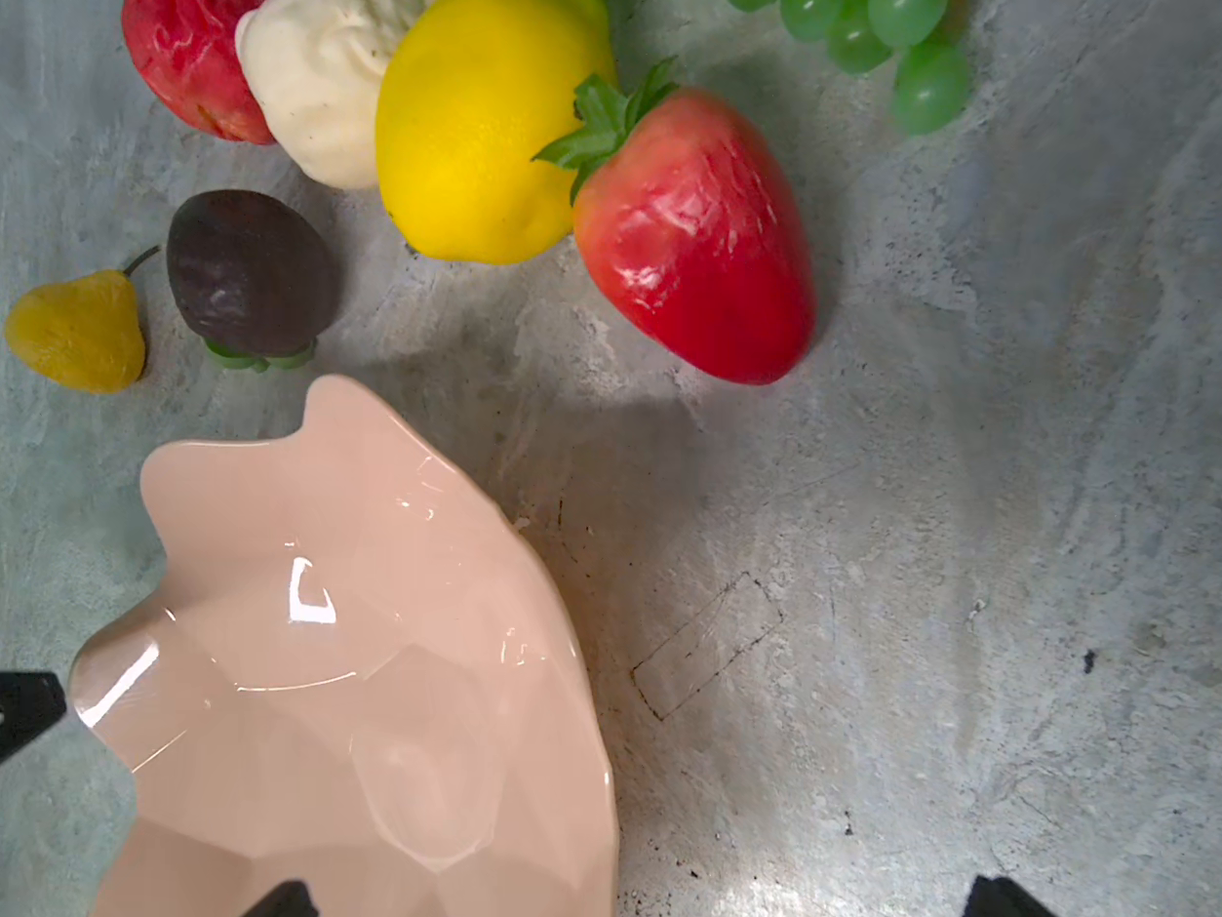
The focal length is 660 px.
Could you tell me the width of the strawberry @ x=687, y=222 (millimetres)? Just the number.
Answer:
56
distance from camera to the bowl (millimetres)? Just the number.
Answer:
269
Need depth of the strawberry @ x=687, y=222 from the camera. (Unit: millimetres) Just the number.
Answer:
166
